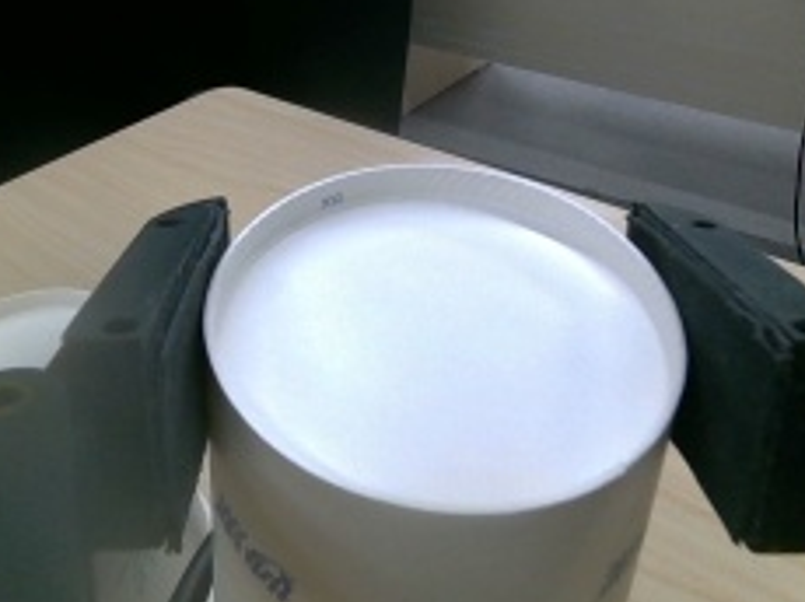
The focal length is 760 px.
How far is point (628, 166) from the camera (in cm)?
162.6
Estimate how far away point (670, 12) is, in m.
1.418
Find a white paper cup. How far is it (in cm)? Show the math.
Pixel: (446, 341)
Endpoints: (215, 397), (677, 397)
Span in pixels = 677 − 215 = 462 px
Real span ≈ 4.6 cm
Depth = focal length × real span / span in pixels = 760 × 4.6 / 462 = 7.6 cm
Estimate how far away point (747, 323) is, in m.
0.074
